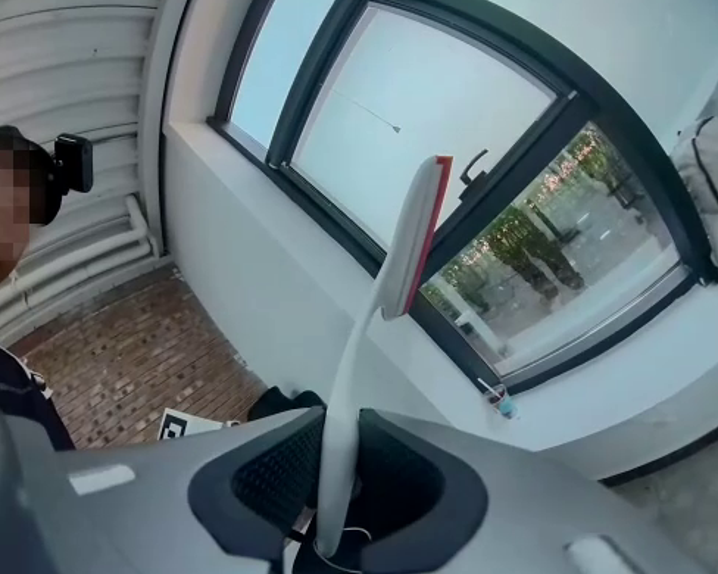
Compare the depth of the spot at pixel (461, 378) and the spot at pixel (252, 308); which is closer to the camera?

the spot at pixel (461, 378)

Compare the depth of the spot at pixel (328, 242) and the spot at pixel (253, 111); which is closer to the camera?

the spot at pixel (328, 242)

Compare the depth of the spot at pixel (264, 327) and the spot at pixel (371, 370); which is closer to the camera?

the spot at pixel (371, 370)

Looking at this photo, what's the depth of the spot at pixel (171, 193)?

~49 inches

In three-dimensional space, how far apart are the spot at pixel (253, 111) and the spot at pixel (171, 193)?

~32 inches

